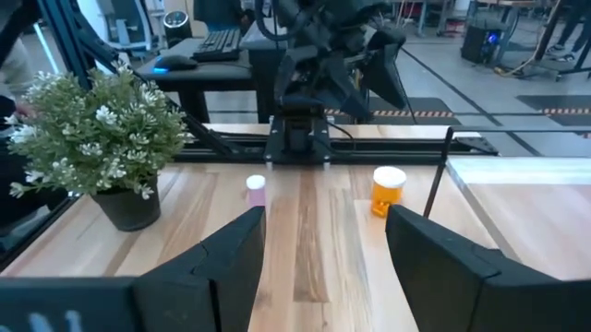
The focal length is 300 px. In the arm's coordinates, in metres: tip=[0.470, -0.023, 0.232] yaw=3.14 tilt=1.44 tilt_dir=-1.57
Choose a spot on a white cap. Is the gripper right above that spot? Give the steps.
White cap: at (389, 175)
Where the gripper would land: below the image
Gap right in the image: about 0.117 m
Gap up in the image: about 0.284 m
Image right, in the arm's axes = (cos(yaw), sin(yaw)) = (cos(3.14), sin(3.14)) = (-1.000, 0.002)
Image up, in the arm's axes = (-sin(yaw), cos(yaw)) = (-0.002, -1.000)
Move = gap right * image right + gap up * image up = 0.117 * (-1.000, 0.002) + 0.284 * (-0.002, -1.000) = (-0.118, -0.284) m
New position = tip + move = (0.470, -0.023) + (-0.118, -0.284) = (0.352, -0.307) m
Distance to move = sqrt((-0.118)^2 + (-0.284)^2) = 0.308 m
Lined up (within 0.02 m)? 0.308 >= 0.02, so no
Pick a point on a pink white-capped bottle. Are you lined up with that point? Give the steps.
Pink white-capped bottle: at (255, 181)
Where the gripper would land: below the image
Gap right in the image: about -0.075 m
Gap up in the image: about 0.279 m
Image right, in the arm's axes = (cos(yaw), sin(yaw)) = (cos(3.14), sin(3.14)) = (-1.000, 0.002)
Image up, in the arm's axes = (-sin(yaw), cos(yaw)) = (-0.002, -1.000)
Move = gap right * image right + gap up * image up = -0.075 * (-1.000, 0.002) + 0.279 * (-0.002, -1.000) = (0.074, -0.279) m
New position = tip + move = (0.470, -0.023) + (0.074, -0.279) = (0.544, -0.302) m
Distance to move = sqrt(0.074^2 + (-0.279)^2) = 0.289 m
Lined up (within 0.02 m)? 0.289 >= 0.02, so no
